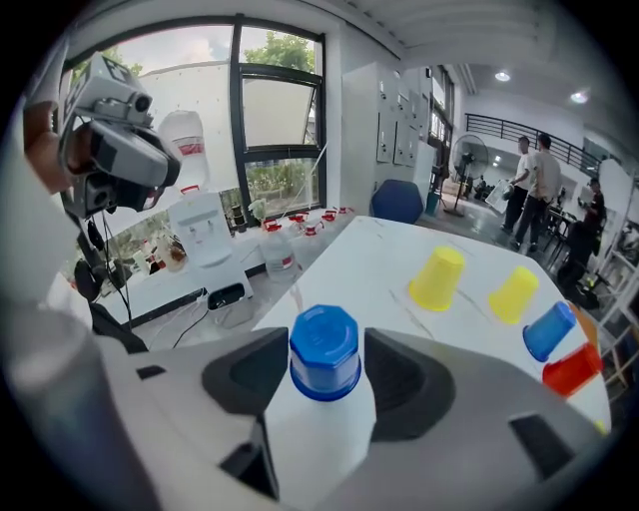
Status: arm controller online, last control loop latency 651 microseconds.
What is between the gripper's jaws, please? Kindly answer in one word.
Cup
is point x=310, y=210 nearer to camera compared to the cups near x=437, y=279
no
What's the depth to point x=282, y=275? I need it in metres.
Approximately 1.30 m.
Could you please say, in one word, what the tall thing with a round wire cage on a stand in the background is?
Fan
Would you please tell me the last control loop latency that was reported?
The last control loop latency reported was 651 microseconds.
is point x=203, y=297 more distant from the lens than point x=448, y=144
no
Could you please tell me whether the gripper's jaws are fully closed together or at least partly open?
At least partly open
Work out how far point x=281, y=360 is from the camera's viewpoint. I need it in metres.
About 0.09 m from the camera.
